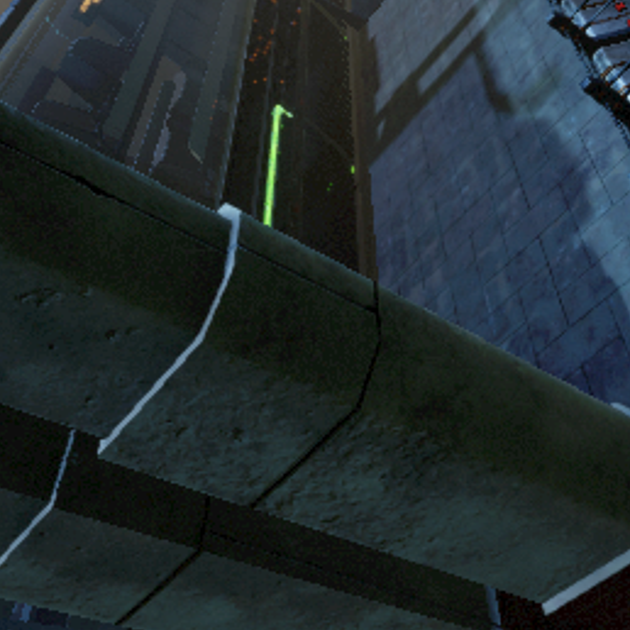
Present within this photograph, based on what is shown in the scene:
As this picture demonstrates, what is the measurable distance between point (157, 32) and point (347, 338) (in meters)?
9.54

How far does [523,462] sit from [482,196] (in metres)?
5.73

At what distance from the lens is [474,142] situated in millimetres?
9243

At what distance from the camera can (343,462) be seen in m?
3.22

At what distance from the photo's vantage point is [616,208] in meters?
6.58

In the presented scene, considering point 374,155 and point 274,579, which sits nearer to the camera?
point 274,579

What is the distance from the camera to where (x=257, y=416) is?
9.85 feet

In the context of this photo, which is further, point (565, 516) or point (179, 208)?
point (565, 516)

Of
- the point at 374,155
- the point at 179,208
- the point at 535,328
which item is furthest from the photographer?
the point at 374,155

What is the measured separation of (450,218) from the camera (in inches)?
355

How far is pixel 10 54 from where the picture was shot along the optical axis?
27.4 metres

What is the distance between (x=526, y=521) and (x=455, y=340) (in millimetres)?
902

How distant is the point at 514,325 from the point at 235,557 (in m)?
4.24

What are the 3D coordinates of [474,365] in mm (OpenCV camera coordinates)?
(698, 202, 3330)

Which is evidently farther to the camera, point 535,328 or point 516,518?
point 535,328

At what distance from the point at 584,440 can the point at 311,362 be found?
1425 millimetres

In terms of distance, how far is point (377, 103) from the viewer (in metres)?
12.6

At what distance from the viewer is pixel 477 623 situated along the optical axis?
4.32m

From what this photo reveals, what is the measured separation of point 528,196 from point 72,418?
588cm

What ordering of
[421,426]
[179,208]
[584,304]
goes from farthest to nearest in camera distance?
[584,304] > [421,426] > [179,208]

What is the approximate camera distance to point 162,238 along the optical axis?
2.76 m

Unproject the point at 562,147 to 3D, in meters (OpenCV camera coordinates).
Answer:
(2.57, -1.73, 7.63)

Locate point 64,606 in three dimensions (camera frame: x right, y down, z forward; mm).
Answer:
(-1083, 1277, 3950)
